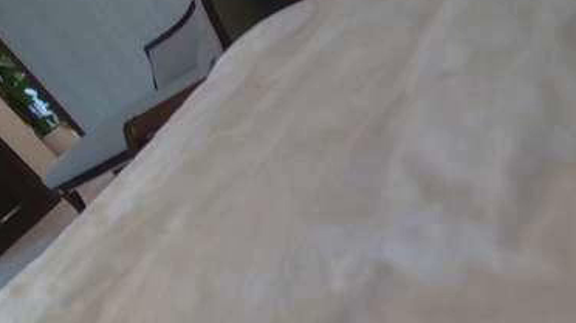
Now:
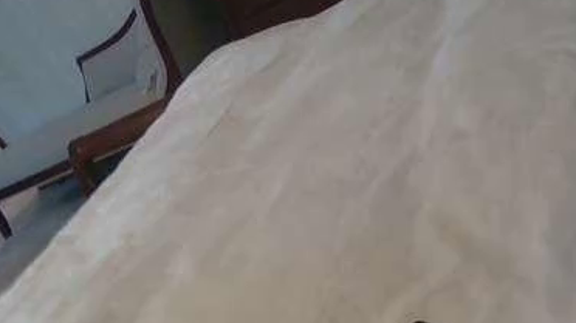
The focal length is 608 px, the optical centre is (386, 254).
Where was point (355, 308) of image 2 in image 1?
[316, 251]
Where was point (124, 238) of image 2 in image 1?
[137, 201]
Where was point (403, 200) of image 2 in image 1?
[380, 143]
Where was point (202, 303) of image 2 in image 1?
[185, 254]
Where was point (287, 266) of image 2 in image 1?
[264, 215]
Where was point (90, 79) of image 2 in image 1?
[157, 66]
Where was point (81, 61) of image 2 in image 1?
[148, 49]
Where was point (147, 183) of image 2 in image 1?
[169, 149]
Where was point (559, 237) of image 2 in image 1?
[521, 167]
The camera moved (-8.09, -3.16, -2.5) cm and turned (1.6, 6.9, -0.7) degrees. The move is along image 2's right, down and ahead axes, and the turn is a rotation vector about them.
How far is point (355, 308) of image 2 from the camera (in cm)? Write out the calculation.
Match in image 1: (316, 251)
Lens distortion: small
Without the rotation = (316, 251) rotated by (-1.6, -6.9, 0.7) degrees = (240, 267)
Disparity in x = 240 - 355 = -115 px
Pixels from centre = 240 - 386 = -146 px
Depth = (focal length · move right - pixels from centre · move ahead) / disparity = (608 · (-8.09) - (-146) · (-2.5)) / (-115) = (-4918.72 - 365) / (-115) = -5283.72 / (-115) = 45.9 cm
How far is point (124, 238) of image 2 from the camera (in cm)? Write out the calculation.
Match in image 1: (137, 201)
Lens distortion: small
Without the rotation = (137, 201) rotated by (-1.6, -6.9, 0.7) degrees = (48, 212)
Disparity in x = 48 - 124 = -76 px
Pixels from centre = 48 - 386 = -338 px
Depth = (focal length · move right - pixels from centre · move ahead) / disparity = (608 · (-8.09) - (-338) · (-2.5)) / (-76) = (-4918.72 - 845) / (-76) = -5763.72 / (-76) = 75.8 cm
